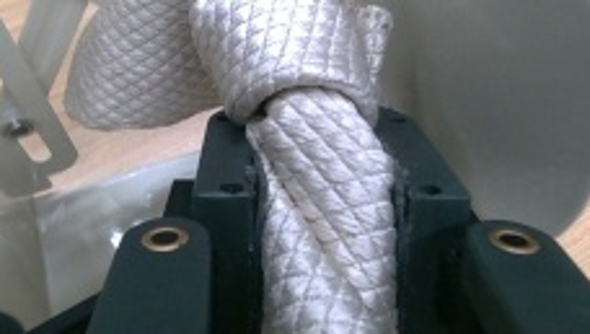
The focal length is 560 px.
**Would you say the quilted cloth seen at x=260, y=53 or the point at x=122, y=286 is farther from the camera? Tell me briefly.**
I think the quilted cloth seen at x=260, y=53.

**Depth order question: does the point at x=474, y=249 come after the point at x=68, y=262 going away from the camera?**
No

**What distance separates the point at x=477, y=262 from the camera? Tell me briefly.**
Looks like 7.0 cm.

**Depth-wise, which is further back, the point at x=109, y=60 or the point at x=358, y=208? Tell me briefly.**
The point at x=109, y=60, by depth.

